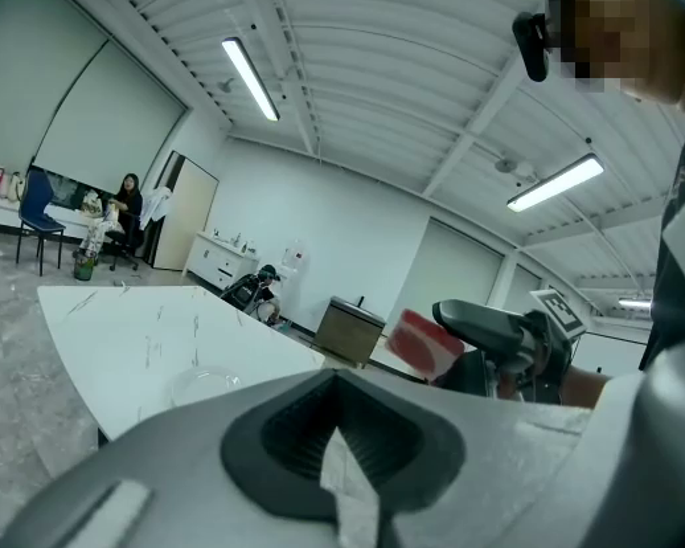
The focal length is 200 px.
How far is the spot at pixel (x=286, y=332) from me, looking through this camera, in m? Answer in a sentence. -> Relative to the camera, the spot at pixel (x=286, y=332) sits at a depth of 2.867 m.
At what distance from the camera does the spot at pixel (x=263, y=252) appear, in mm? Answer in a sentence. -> The camera sees the spot at pixel (x=263, y=252) at a depth of 3184 mm.
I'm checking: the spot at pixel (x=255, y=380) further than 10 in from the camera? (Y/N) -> Y.
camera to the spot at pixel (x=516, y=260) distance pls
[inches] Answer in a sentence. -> Looking through the camera, the spot at pixel (x=516, y=260) is about 117.9 in away.
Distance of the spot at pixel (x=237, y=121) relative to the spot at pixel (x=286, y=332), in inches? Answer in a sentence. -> The spot at pixel (x=286, y=332) and the spot at pixel (x=237, y=121) sit about 159.5 in from each other.
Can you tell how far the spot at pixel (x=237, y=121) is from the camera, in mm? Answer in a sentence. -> Measured from the camera, the spot at pixel (x=237, y=121) is 3014 mm away.
